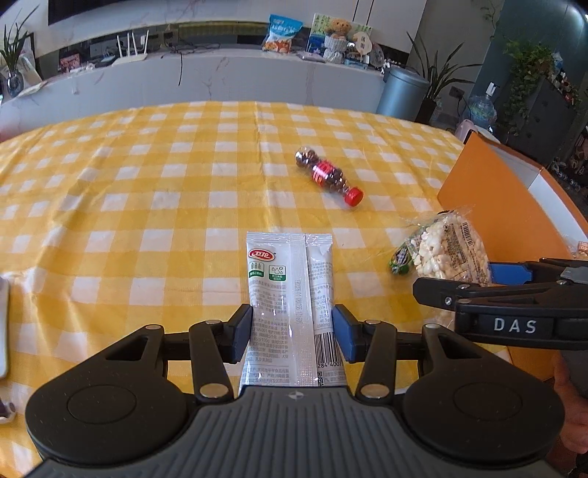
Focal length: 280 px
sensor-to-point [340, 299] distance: 22.5 centimeters.
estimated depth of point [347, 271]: 24.6 centimeters.
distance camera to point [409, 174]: 38.2 centimeters.
